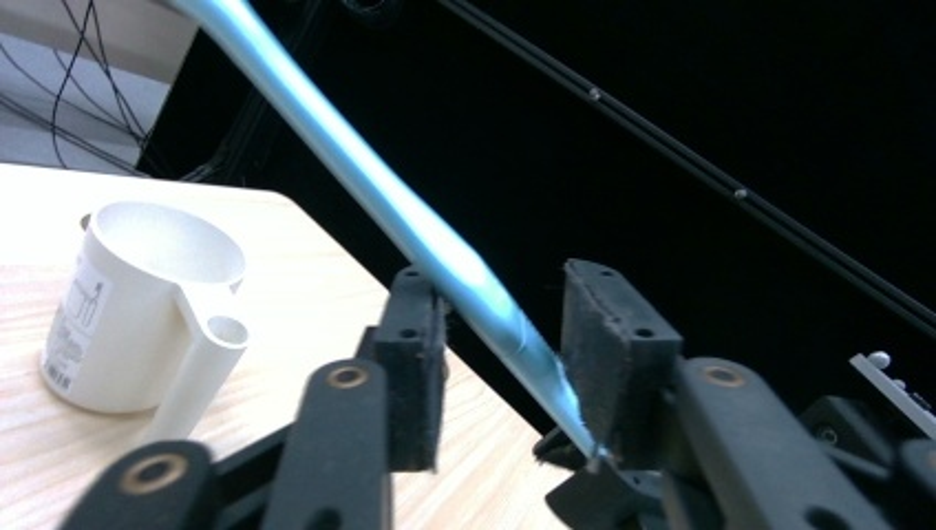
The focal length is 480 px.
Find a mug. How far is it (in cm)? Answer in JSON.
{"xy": [146, 336], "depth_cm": 23.2}
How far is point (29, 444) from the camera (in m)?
0.223
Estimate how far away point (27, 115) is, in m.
1.426
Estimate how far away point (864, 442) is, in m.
0.170
